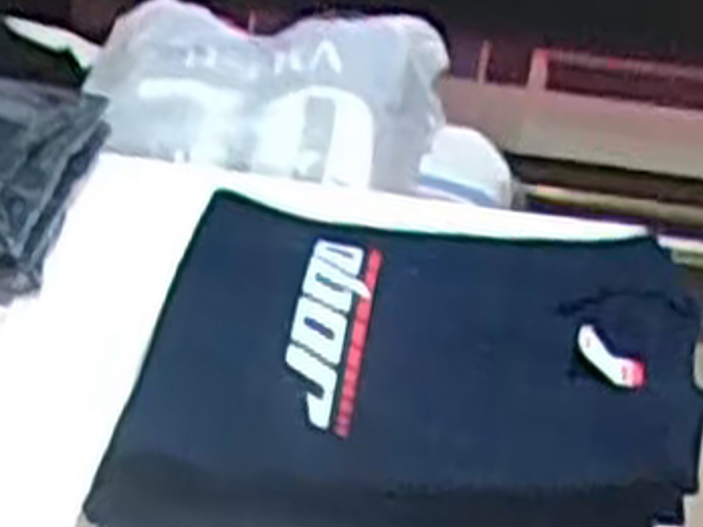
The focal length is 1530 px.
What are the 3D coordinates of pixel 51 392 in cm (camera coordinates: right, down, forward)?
(-21.7, 9.3, 109.2)

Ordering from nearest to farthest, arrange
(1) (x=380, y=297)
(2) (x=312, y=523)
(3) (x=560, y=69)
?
(2) (x=312, y=523), (1) (x=380, y=297), (3) (x=560, y=69)

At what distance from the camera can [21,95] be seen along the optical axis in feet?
4.04

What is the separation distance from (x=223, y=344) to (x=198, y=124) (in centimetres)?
52.2

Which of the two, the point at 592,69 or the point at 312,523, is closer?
the point at 312,523

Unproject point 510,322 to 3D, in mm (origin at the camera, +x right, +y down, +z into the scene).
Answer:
(103, 38, 1003)

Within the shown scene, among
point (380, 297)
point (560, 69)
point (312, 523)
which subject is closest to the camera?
point (312, 523)

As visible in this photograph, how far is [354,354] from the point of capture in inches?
36.94

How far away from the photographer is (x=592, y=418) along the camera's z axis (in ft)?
3.12

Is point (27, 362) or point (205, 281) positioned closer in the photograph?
point (205, 281)

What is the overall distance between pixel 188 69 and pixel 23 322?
1.329ft

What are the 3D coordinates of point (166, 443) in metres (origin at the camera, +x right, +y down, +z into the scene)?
(-0.108, 0.105, 0.887)

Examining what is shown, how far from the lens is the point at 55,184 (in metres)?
1.19

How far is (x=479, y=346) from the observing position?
0.98 metres

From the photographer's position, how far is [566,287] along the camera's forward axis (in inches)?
40.56

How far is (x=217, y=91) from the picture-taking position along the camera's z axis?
1.43 meters

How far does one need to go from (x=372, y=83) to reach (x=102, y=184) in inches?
15.25

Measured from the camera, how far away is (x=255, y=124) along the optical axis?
1.33 meters

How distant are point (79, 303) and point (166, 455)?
0.27 meters

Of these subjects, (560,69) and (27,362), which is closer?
(27,362)

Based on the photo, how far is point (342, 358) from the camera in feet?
3.06

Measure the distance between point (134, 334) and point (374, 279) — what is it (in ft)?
0.73

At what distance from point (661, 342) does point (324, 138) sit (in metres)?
0.45
